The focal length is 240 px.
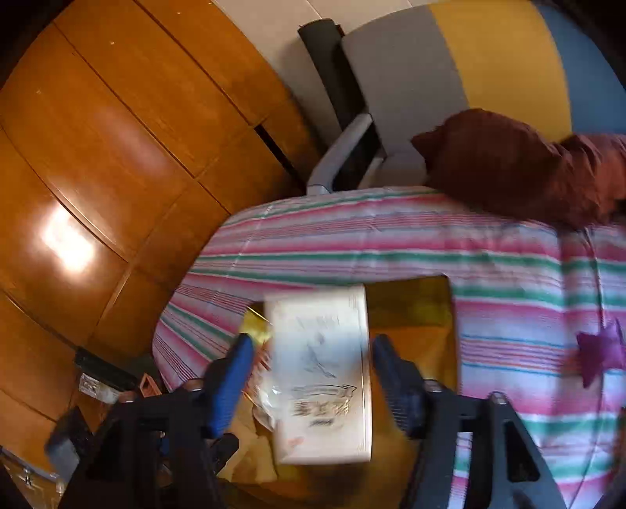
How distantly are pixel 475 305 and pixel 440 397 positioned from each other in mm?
198

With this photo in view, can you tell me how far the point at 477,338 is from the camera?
19.2cm

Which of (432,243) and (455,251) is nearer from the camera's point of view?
(455,251)

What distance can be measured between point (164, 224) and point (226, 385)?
0.845m

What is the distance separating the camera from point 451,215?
0.290 meters

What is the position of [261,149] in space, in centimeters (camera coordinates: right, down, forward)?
(-23.1, -57.2, 98.7)

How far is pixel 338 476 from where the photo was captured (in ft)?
0.601

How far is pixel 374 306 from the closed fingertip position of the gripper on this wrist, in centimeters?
16.2

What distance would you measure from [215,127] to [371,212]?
32.25 inches

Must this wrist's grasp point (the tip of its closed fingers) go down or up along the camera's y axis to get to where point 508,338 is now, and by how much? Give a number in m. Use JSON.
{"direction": "down", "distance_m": 0.027}

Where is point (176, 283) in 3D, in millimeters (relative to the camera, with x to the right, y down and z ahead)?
(-494, 34, 783)

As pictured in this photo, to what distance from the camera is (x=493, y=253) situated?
0.226 meters

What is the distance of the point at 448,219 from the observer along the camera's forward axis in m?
0.290

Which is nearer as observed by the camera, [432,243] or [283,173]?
[432,243]

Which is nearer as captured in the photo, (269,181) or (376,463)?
(376,463)

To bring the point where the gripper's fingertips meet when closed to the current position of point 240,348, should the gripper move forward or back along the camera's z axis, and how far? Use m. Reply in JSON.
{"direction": "back", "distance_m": 0.034}

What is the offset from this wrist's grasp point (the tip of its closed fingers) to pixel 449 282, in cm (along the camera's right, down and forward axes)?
(12.5, -2.8, 6.6)

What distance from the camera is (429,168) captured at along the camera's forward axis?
0.478 m

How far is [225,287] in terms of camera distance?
0.511 m

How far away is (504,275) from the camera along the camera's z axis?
0.205 metres

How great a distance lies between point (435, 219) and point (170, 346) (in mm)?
622

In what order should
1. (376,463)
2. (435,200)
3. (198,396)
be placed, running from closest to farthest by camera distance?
(198,396)
(376,463)
(435,200)

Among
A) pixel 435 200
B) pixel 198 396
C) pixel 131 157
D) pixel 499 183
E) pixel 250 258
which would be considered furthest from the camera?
pixel 131 157

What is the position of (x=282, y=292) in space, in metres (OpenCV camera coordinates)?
(-0.049, 0.031, 0.396)

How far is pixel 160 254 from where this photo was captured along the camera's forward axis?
2.386 feet

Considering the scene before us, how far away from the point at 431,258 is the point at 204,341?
0.431 m

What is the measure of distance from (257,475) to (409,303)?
0.266 m
